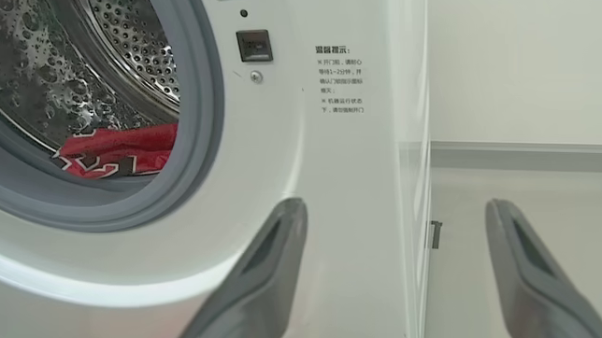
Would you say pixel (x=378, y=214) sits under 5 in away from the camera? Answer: No
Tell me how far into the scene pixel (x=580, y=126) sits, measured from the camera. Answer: Somewhere near 30.9 in.
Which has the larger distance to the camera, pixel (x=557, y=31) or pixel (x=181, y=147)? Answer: Pixel (x=557, y=31) is further.
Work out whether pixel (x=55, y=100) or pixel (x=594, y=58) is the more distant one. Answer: Pixel (x=594, y=58).
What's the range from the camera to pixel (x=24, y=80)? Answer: Roughly 23.2 in.
